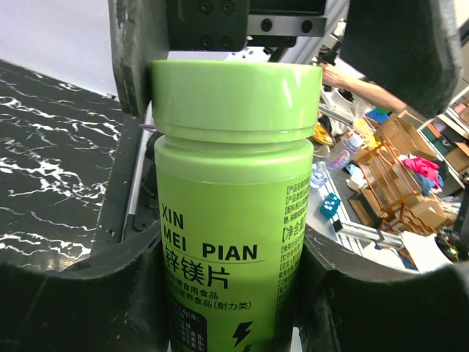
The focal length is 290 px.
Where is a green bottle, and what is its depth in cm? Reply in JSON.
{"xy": [237, 121], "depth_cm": 6.6}
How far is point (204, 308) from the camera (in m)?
0.086
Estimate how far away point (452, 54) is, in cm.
7.3
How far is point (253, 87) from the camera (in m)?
0.064
